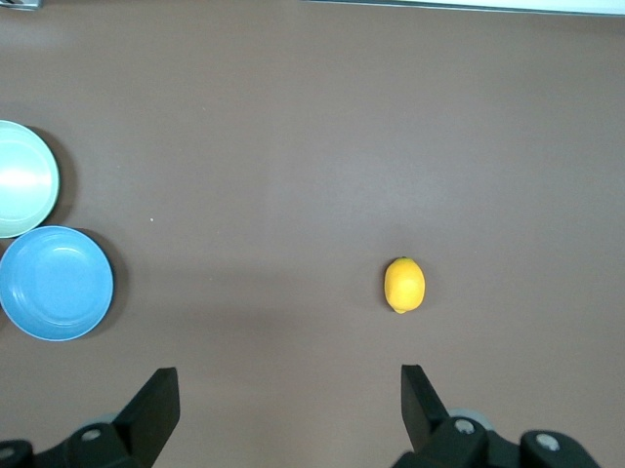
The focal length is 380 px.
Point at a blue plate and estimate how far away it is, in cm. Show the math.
Position in the image: (55, 272)
Edges: (56, 226), (56, 340)
Span in pixels = 340 - 226 = 114 px
Real span ≈ 19.6 cm
Depth = focal length * real span / span in pixels = 380 * 19.6 / 114 = 65.3 cm
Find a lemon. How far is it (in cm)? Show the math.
Position in the image: (404, 280)
Edges: (405, 257), (405, 312)
Span in pixels = 312 - 257 = 55 px
Real span ≈ 8.9 cm
Depth = focal length * real span / span in pixels = 380 * 8.9 / 55 = 61.5 cm
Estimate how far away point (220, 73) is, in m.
0.64
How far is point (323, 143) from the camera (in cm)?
64.3
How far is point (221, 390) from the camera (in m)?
0.67
